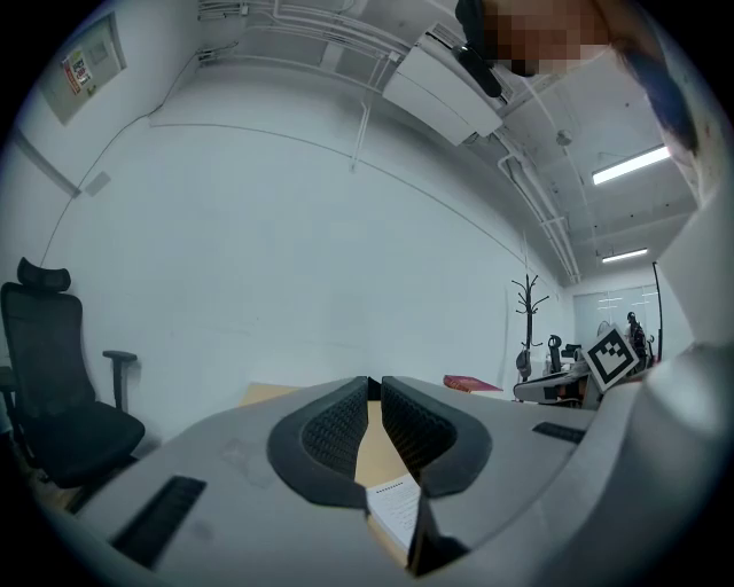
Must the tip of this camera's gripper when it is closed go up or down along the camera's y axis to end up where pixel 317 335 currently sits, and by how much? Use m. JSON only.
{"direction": "down", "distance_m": 0.146}

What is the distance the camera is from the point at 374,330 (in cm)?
88.3

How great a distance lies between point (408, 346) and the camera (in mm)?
960

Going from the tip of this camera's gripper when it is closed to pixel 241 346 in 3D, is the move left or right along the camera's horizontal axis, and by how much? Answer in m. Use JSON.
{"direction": "left", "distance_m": 0.552}

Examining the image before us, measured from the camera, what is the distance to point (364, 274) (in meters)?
0.896

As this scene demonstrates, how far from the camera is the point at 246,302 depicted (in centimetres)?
65.1

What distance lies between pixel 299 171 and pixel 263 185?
218mm

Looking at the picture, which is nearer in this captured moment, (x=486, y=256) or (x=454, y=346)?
(x=454, y=346)

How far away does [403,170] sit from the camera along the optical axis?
1.135 meters

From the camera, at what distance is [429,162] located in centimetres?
129.7

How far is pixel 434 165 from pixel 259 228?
4.990 feet

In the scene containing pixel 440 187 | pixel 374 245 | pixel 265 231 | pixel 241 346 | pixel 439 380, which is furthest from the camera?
pixel 440 187

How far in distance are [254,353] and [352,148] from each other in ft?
4.400

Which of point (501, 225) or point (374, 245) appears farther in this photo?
point (501, 225)

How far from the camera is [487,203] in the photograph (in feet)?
5.440

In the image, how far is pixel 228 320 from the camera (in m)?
0.611

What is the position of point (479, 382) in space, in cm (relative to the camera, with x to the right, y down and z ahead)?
(52.0, 42.7, 68.2)

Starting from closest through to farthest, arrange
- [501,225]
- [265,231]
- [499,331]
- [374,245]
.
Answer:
1. [265,231]
2. [374,245]
3. [499,331]
4. [501,225]

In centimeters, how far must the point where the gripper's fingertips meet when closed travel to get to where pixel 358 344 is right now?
76.1

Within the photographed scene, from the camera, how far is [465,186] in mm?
1489

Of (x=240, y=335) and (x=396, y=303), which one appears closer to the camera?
(x=240, y=335)

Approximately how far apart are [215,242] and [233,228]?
0.105 metres

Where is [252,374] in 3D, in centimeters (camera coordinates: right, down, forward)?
(-50.2, 35.6, 62.2)

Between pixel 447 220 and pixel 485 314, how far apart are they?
33.81 inches

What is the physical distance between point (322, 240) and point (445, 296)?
0.862 metres

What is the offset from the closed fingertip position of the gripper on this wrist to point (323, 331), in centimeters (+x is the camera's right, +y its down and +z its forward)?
(-22.0, 13.3, 66.9)

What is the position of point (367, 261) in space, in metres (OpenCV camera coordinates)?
(-0.011, -0.161, 0.915)
